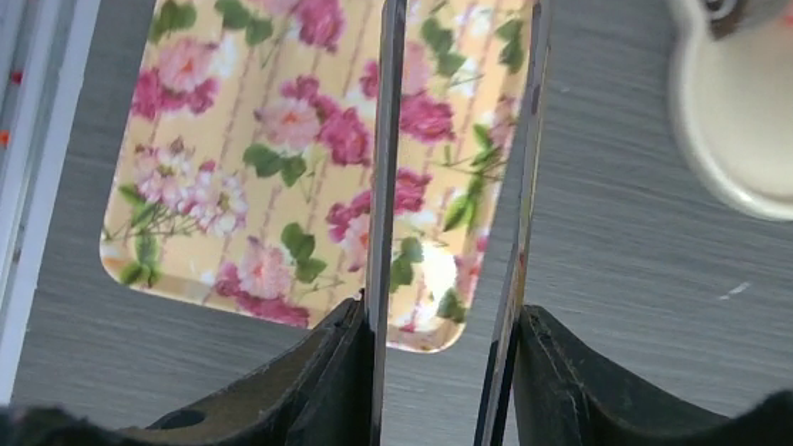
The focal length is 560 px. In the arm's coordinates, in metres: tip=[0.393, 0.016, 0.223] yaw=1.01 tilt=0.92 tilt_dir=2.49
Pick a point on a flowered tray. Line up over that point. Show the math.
Flowered tray: pixel (238, 214)
Spot straight below the gripper: (412, 288)
Gap right in the picture ~ -0.102 m
Gap up in the picture ~ 0.044 m
Picture right, in the arm's axes = (cos(yaw), sin(yaw)) = (cos(1.01), sin(1.01)) = (0.532, 0.847)
Picture up, in the arm's axes = (-sin(yaw), cos(yaw)) = (-0.847, 0.532)
Move = gap right * picture right + gap up * picture up = -0.102 * (0.532, 0.847) + 0.044 * (-0.847, 0.532) = (-0.092, -0.063) m
New position = tip + move = (0.393, 0.016) + (-0.092, -0.063) = (0.301, -0.047) m
Length of the move = sqrt((-0.092)**2 + (-0.063)**2) = 0.112 m
Already lined up (within 0.02 m)? 0.112 >= 0.02, so no
